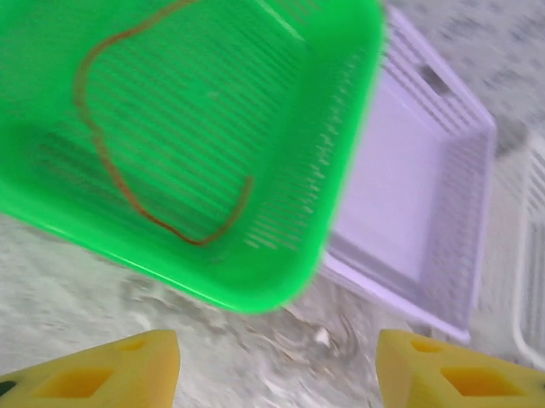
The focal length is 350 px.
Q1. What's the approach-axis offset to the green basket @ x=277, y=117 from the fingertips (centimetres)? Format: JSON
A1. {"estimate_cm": 34.2}

